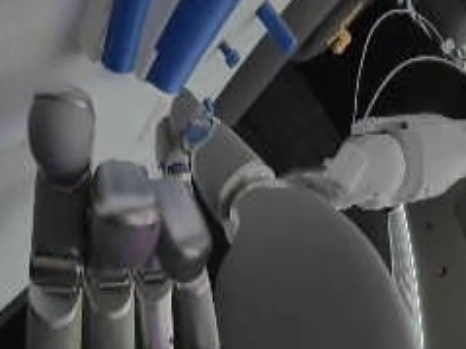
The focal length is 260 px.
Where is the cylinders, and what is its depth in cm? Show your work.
Location: (194, 24)
Edges: (172, 14), (215, 41)
Size in pixels = √((215 − 172)² + (41 − 14)²) = 51 px
Actual size ≈ 2.5 cm
Distance = focal length × actual size ÷ size in pixels = 260 × 2.5 ÷ 51 = 12.7 cm
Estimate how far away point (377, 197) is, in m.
0.333
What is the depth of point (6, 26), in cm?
6.8
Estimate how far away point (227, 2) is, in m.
0.116
